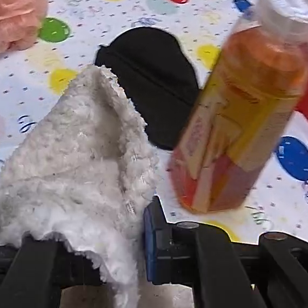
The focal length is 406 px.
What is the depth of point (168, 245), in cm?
10.1
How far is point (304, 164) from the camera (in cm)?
37.4
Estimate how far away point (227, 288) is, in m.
0.070
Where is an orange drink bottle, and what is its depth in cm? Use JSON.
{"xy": [249, 101], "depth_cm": 23.7}
